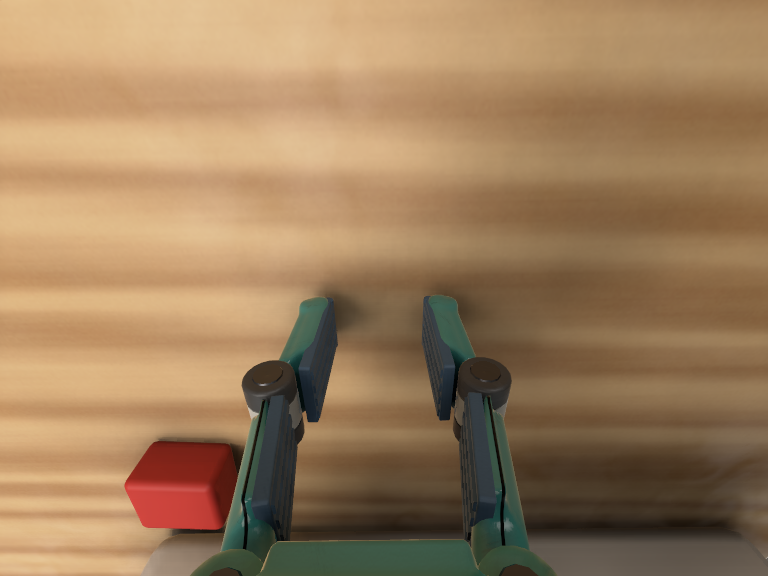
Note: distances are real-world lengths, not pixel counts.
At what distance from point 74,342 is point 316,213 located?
13.5 cm

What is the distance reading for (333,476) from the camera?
210 mm

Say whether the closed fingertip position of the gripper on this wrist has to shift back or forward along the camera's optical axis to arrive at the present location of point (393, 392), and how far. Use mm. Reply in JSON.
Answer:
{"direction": "forward", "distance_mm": 43}

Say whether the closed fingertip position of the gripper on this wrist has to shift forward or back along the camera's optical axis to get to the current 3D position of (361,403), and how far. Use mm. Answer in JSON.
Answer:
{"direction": "forward", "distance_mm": 47}

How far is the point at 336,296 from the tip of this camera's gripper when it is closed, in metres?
0.03

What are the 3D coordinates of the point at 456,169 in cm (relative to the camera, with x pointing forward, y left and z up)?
(12.6, -2.7, 4.4)

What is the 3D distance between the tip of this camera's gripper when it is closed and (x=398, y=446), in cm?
9.5

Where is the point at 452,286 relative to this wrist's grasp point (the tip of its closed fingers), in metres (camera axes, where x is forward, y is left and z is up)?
(0.014, -0.032, 0.021)

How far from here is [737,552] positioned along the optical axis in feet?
0.70

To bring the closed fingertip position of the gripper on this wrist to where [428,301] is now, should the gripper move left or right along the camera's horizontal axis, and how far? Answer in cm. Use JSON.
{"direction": "right", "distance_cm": 2.0}

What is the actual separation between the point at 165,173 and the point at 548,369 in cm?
18.8

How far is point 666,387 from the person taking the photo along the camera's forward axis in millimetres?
177

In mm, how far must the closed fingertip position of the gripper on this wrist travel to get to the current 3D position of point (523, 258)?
69

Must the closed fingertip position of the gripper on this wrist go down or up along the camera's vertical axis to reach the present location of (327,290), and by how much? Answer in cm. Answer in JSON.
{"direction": "up", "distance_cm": 2.0}

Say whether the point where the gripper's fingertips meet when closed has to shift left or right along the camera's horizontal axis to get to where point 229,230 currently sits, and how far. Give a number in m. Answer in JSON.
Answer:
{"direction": "left", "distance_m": 0.060}

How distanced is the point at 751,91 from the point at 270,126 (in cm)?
16.3

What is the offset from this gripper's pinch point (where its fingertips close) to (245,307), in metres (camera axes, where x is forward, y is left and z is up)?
(0.019, 0.060, 0.012)

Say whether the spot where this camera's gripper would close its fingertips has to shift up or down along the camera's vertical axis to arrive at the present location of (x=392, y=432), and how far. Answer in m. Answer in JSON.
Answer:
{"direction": "down", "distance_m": 0.060}

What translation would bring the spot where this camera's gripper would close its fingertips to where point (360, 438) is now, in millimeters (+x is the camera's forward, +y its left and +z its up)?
(60, 11, -65)

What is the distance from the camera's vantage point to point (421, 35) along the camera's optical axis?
0.11 meters
